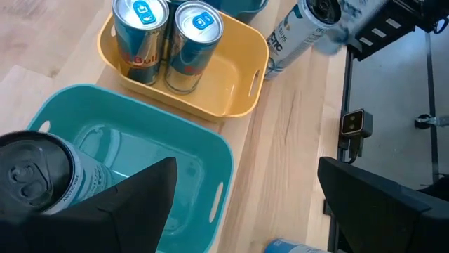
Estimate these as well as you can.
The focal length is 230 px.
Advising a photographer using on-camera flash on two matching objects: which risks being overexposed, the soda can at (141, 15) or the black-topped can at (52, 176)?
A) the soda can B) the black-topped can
B)
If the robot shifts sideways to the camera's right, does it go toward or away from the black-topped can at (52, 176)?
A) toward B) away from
B)
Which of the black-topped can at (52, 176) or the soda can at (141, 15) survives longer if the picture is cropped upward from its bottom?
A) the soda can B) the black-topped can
A)
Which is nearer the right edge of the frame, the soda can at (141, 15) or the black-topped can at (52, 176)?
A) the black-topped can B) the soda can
B)
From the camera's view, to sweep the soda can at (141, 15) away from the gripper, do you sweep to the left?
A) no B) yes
B)
